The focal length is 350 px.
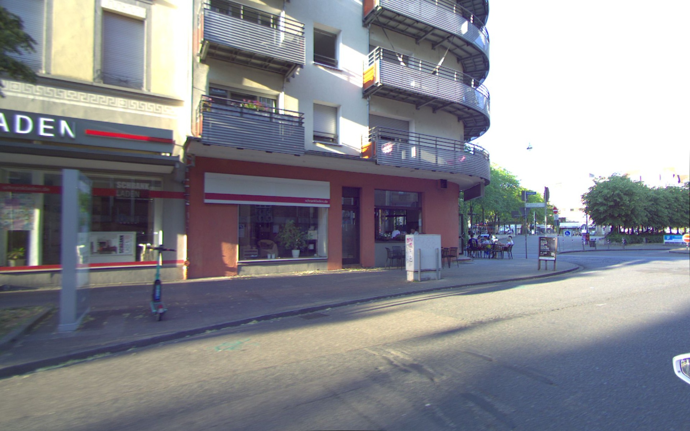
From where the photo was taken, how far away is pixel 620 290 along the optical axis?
342 inches

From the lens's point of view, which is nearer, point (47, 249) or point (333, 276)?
point (333, 276)

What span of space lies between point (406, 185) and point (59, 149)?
11670 millimetres

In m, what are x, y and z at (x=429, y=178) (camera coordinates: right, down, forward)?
(3.71, -1.72, 16.01)

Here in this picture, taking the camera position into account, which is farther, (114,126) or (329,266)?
(329,266)

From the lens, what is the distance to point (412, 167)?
14.2m

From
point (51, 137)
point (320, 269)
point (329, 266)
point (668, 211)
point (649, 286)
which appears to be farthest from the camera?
point (668, 211)

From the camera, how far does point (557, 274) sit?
1227 centimetres

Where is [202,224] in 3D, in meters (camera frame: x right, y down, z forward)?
(-4.57, 0.19, 11.14)

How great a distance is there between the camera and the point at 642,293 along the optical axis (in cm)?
814

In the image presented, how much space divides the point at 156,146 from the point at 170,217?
2.28 m

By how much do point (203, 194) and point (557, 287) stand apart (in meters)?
10.5

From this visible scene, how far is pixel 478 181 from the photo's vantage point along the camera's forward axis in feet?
57.2

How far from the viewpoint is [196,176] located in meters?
11.1

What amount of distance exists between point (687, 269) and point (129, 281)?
1875 centimetres

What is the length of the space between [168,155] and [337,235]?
21.3ft

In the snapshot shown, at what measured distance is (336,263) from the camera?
13494mm

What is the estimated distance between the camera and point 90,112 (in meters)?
9.80

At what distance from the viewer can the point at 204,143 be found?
10354 mm

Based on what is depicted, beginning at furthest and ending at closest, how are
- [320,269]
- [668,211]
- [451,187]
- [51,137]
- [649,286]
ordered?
1. [668,211]
2. [451,187]
3. [320,269]
4. [649,286]
5. [51,137]

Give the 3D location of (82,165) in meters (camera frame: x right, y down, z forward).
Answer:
(-7.25, -1.39, 9.66)

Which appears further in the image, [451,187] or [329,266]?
[451,187]

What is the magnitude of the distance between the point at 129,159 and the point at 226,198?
300cm
